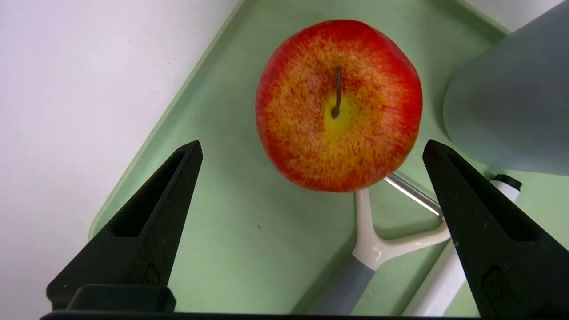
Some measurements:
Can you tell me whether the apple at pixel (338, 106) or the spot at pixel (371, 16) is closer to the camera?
The apple at pixel (338, 106)

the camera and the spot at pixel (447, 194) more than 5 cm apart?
Yep

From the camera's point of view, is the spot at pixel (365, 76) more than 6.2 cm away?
Yep

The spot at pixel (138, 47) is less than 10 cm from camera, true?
Nope

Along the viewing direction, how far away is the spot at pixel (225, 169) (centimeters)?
19.1 cm

